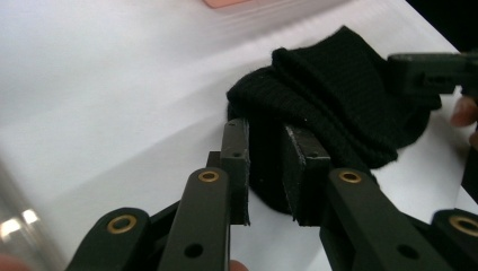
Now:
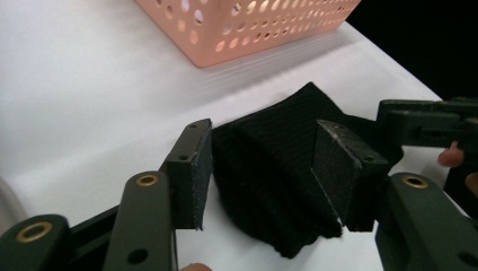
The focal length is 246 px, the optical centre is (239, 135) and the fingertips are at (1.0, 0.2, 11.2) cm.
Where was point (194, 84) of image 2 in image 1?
[208, 27]
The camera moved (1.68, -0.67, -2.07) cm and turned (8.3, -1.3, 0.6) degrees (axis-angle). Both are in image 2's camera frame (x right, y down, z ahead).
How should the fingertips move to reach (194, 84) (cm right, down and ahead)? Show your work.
Same point in image 1: (208, 27)
Lens distortion: small
With the camera's turn undone = (208, 27) rotated by (-8.3, 1.3, -0.6) degrees = (214, 68)
Shift in x = 214 - 194 = 20 px
Pixels from centre = 214 - 239 = -25 px
Depth = (focal length * move right - pixels from centre * move ahead) / shift = (246 * 1.68 - (-25) * (-2.07)) / 20 = (413.28 - 51.75) / 20 = 361.53 / 20 = 18.1 cm
Right of the camera = (x - centre x) * depth / focal length = (194 - 239) * 18.1 / 246 = -3.3 cm
Down from the camera = (y - centre y) * depth / focal length = (84 - 135) * 18.1 / 246 = -3.8 cm
From the fingertips = (right, down, depth) - fingertips = (-3.3, -3.8, 18.1) - (1.0, 0.2, 11.2) = (-4.3, -4.0, 6.9) cm
If I closed now, would that point be between the fingertips? no
